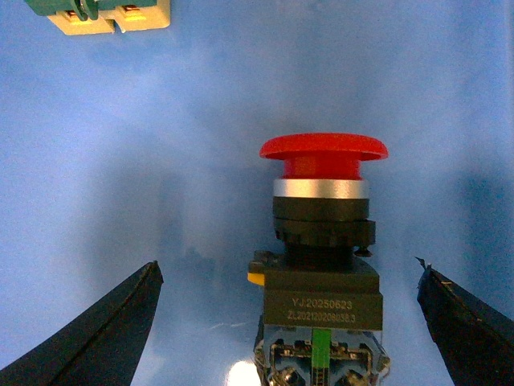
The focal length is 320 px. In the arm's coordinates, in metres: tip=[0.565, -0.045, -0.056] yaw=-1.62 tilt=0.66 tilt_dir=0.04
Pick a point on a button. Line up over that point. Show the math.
Button: pixel (321, 242)
Spot straight below the gripper: (284, 265)
Gap right in the picture ≈ 0.010 m
Gap up in the picture ≈ 0.007 m
Picture right, in the arm's axes = (cos(yaw), sin(yaw)) = (cos(-1.62), sin(-1.62)) = (-0.049, -0.999)
Picture up, in the arm's axes = (-sin(yaw), cos(yaw)) = (0.999, -0.049)
Move = gap right × picture right + gap up × picture up = 0.010 × (-0.049, -0.999) + 0.007 × (0.999, -0.049) = (0.007, -0.010) m
New position = tip + move = (0.565, -0.045) + (0.007, -0.010) = (0.572, -0.055) m
Length of the move = √(0.007² + (-0.010)²) = 0.012 m
Lined up before moving (within 0.02 m)? 0.012 < 0.02, so yes
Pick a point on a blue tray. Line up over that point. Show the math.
Blue tray: pixel (121, 161)
Spot straight below the gripper: (284, 265)
Gap right in the picture ≈ -0.065 m
Gap up in the picture ≈ 0.038 m
Picture right, in the arm's axes = (cos(yaw), sin(yaw)) = (cos(-1.62), sin(-1.62)) = (-0.049, -0.999)
Picture up, in the arm's axes = (-sin(yaw), cos(yaw)) = (0.999, -0.049)
Move = gap right × picture right + gap up × picture up = -0.065 × (-0.049, -0.999) + 0.038 × (0.999, -0.049) = (0.041, 0.063) m
New position = tip + move = (0.565, -0.045) + (0.041, 0.063) = (0.606, 0.018) m
Length of the move = √(0.041² + 0.063²) = 0.075 m
Lined up before moving (within 0.02 m)? 0.075 ≥ 0.02, so no
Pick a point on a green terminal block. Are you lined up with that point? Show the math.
Green terminal block: pixel (100, 12)
Spot straight below the gripper: (284, 265)
Gap right in the picture ≈ -0.067 m
Gap up in the picture ≈ 0.088 m
Picture right, in the arm's axes = (cos(yaw), sin(yaw)) = (cos(-1.62), sin(-1.62)) = (-0.049, -0.999)
Picture up, in the arm's axes = (-sin(yaw), cos(yaw)) = (0.999, -0.049)
Move = gap right × picture right + gap up × picture up = -0.067 × (-0.049, -0.999) + 0.088 × (0.999, -0.049) = (0.091, 0.063) m
New position = tip + move = (0.565, -0.045) + (0.091, 0.063) = (0.656, 0.018) m
Length of the move = √(0.091² + 0.063²) = 0.111 m
Lined up (within 0.02 m)? 0.111 ≥ 0.02, so no
